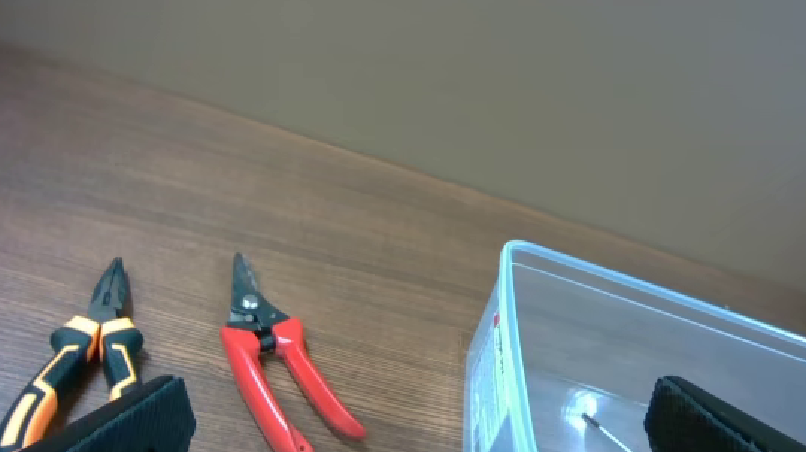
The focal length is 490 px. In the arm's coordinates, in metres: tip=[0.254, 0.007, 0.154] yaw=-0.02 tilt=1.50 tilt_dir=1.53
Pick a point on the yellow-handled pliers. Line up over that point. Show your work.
Yellow-handled pliers: pixel (102, 333)
Spot straight below the gripper: below the picture
Gap right in the picture ≈ -0.132 m
Gap up in the picture ≈ 0.129 m
Picture right, in the arm's axes = (cos(yaw), sin(yaw)) = (cos(-0.02), sin(-0.02)) = (1.000, -0.020)
Picture up, in the arm's axes = (-sin(yaw), cos(yaw)) = (0.020, 1.000)
Move = gap right × picture right + gap up × picture up = -0.132 × (1.000, -0.020) + 0.129 × (0.020, 1.000) = (-0.129, 0.132) m
Goal = tip + move = (0.254, 0.007) + (-0.129, 0.132) = (0.125, 0.139) m
Distance to move = √((-0.129)² + 0.132²) = 0.185 m
Lined up to begin with (within 0.02 m)? 0.185 ≥ 0.02, so no
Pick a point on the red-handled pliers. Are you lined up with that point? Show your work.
Red-handled pliers: pixel (258, 331)
Spot straight below the gripper: below the picture
Gap right in the picture ≈ -0.056 m
Gap up in the picture ≈ 0.166 m
Picture right, in the arm's axes = (cos(yaw), sin(yaw)) = (cos(-0.02), sin(-0.02)) = (1.000, -0.020)
Picture up, in the arm's axes = (-sin(yaw), cos(yaw)) = (0.020, 1.000)
Move = gap right × picture right + gap up × picture up = -0.056 × (1.000, -0.020) + 0.166 × (0.020, 1.000) = (-0.053, 0.167) m
Goal = tip + move = (0.254, 0.007) + (-0.053, 0.167) = (0.201, 0.174) m
Distance to move = √((-0.053)² + 0.167²) = 0.175 m
Lined up (within 0.02 m)? 0.175 ≥ 0.02, so no
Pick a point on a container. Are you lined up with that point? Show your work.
Container: pixel (587, 331)
Spot straight below the gripper: below the picture
Gap right in the picture ≈ 0.164 m
Gap up in the picture ≈ 0.199 m
Picture right, in the arm's axes = (cos(yaw), sin(yaw)) = (cos(-0.02), sin(-0.02)) = (1.000, -0.020)
Picture up, in the arm's axes = (-sin(yaw), cos(yaw)) = (0.020, 1.000)
Move = gap right × picture right + gap up × picture up = 0.164 × (1.000, -0.020) + 0.199 × (0.020, 1.000) = (0.168, 0.196) m
Goal = tip + move = (0.254, 0.007) + (0.168, 0.196) = (0.422, 0.203) m
Distance to move = √(0.168² + 0.196²) = 0.258 m
Lined up (within 0.02 m)? 0.258 ≥ 0.02, so no
